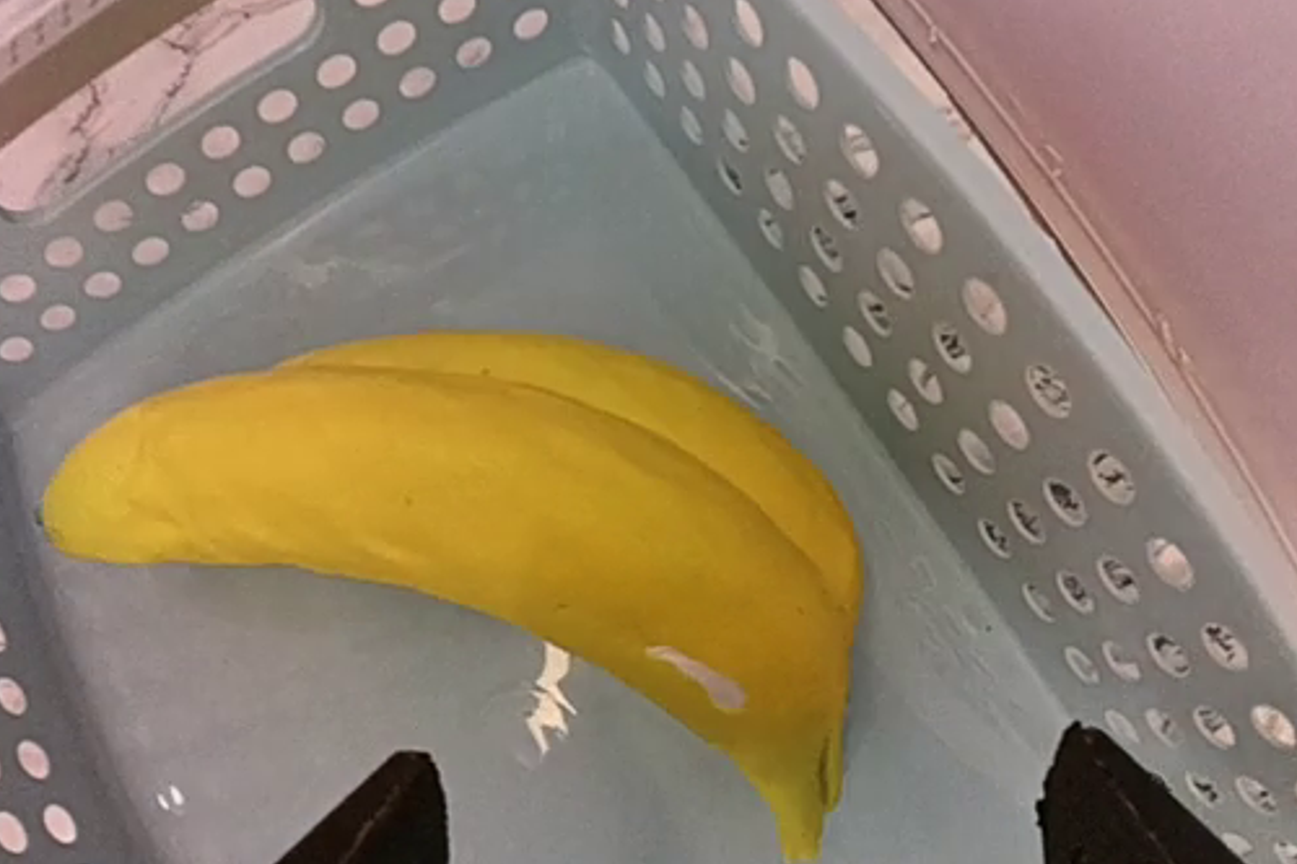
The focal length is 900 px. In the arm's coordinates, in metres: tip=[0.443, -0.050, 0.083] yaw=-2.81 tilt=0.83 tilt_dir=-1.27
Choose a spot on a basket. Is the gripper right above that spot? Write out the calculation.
Basket: pixel (958, 330)
Where the gripper would land: (730, 771)
Offset right in the image ≈ 0.035 m
Offset up in the image ≈ 0.064 m
Image right, in the arm's axes = (cos(yaw), sin(yaw)) = (cos(-2.81), sin(-2.81)) = (-0.946, -0.326)
Image up, in the arm's axes = (-sin(yaw), cos(yaw)) = (0.326, -0.946)
Move = offset right × image right + offset up × image up = 0.035 × (-0.946, -0.326) + 0.064 × (0.326, -0.946) = (-0.012, -0.072) m
New position = tip + move = (0.443, -0.050) + (-0.012, -0.072) = (0.431, -0.122) m
Length of the move = √((-0.012)² + (-0.072)²) = 0.073 m
Lined up (within 0.02 m)? 0.073 ≥ 0.02, so no
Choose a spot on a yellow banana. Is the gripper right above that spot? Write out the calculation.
Yellow banana: pixel (491, 499)
Where the gripper would land: (730, 771)
Offset right in the image ≈ -0.031 m
Offset up in the image ≈ 0.037 m
Image right, in the arm's axes = (cos(yaw), sin(yaw)) = (cos(-2.81), sin(-2.81)) = (-0.946, -0.326)
Image up, in the arm's axes = (-sin(yaw), cos(yaw)) = (0.326, -0.946)
Move = offset right × image right + offset up × image up = -0.031 × (-0.946, -0.326) + 0.037 × (0.326, -0.946) = (0.041, -0.025) m
New position = tip + move = (0.443, -0.050) + (0.041, -0.025) = (0.484, -0.075) m
Length of the move = √(0.041² + (-0.025)²) = 0.048 m
Lined up (within 0.02 m)? 0.048 ≥ 0.02, so no
